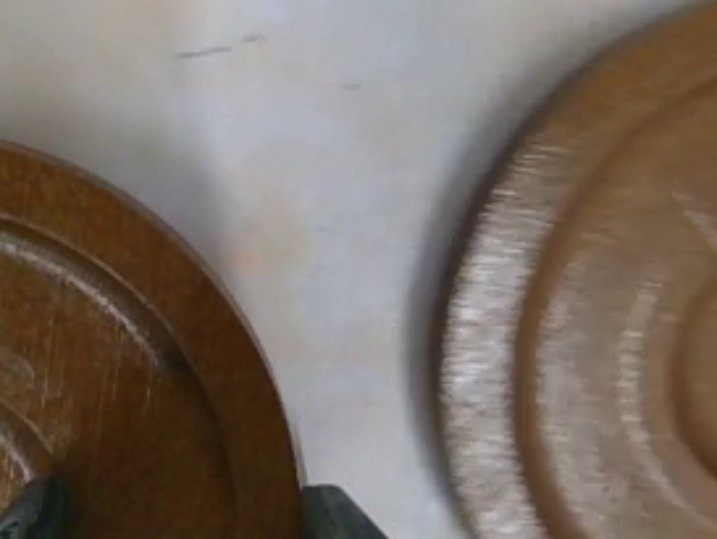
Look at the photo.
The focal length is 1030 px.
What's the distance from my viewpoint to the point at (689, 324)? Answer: 15.8 cm.
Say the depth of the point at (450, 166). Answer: 15.8 cm.
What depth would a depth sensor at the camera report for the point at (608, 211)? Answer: 15.2 cm.
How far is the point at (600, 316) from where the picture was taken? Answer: 15.5 cm.
